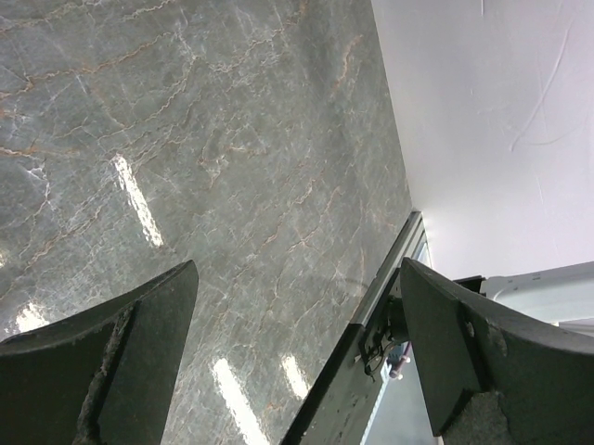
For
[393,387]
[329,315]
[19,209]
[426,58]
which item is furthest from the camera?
[426,58]

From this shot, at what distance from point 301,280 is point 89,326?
0.30 meters

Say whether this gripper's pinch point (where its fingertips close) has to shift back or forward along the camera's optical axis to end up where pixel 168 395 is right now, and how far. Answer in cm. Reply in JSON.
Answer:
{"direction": "back", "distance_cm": 3.2}

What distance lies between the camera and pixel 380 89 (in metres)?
0.63

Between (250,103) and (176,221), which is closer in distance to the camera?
(176,221)

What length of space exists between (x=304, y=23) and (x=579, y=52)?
0.45 m

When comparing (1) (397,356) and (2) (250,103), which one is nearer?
(2) (250,103)

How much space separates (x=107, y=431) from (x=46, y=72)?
0.18m

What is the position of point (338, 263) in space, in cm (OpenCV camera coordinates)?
(4.4, 4.9, 44.5)

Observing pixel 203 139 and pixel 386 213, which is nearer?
pixel 203 139

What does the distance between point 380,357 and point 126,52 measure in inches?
18.48

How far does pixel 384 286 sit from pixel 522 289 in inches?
7.32

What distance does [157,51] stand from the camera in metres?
0.24

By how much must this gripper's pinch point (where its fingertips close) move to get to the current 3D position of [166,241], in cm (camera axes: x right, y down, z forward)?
(-8.8, -0.7, 9.0)

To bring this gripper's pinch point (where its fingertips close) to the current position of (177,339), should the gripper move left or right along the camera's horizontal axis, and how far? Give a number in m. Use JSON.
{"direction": "left", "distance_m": 0.042}

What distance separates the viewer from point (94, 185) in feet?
0.66

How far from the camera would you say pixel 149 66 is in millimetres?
237

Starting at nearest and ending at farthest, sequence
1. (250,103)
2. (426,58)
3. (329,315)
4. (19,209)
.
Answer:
(19,209), (250,103), (329,315), (426,58)

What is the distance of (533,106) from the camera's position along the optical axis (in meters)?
0.61

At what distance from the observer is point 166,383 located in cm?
11.5

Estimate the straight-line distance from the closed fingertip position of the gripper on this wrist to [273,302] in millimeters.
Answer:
192

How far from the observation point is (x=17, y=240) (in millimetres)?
169

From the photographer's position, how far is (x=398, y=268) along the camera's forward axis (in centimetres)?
61.9

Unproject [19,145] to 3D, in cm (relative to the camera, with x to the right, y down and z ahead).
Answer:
(-13.6, -3.8, 17.3)

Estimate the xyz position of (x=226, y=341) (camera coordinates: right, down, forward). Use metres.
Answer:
(-0.058, 0.091, 0.279)

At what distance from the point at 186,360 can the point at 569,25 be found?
0.69m

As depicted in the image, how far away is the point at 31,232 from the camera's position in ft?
0.57
